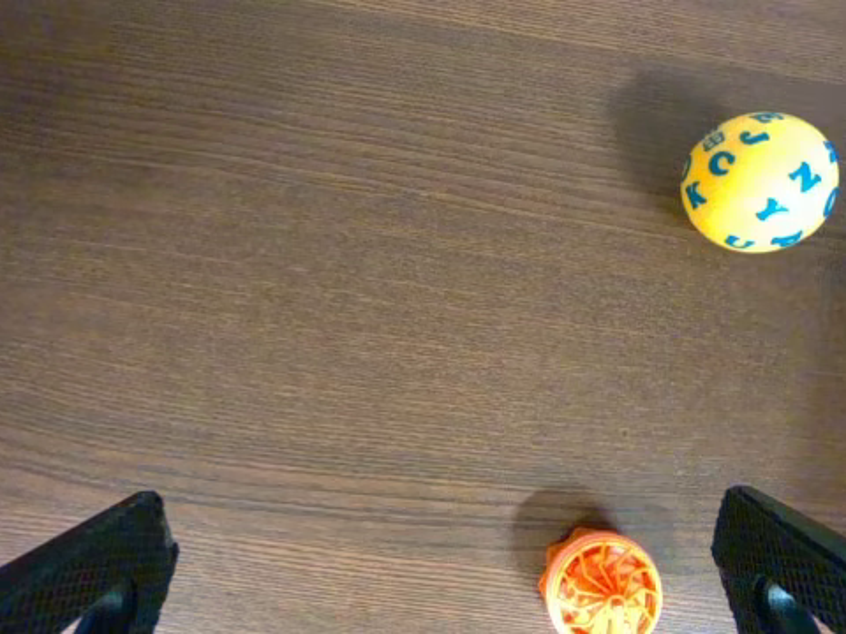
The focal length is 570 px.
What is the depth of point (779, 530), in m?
0.08
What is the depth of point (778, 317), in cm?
30.0
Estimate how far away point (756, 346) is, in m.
0.30
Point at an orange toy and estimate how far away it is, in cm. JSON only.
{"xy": [601, 589], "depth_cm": 24.7}
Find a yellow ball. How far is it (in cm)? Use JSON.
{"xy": [758, 187], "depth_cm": 24.7}
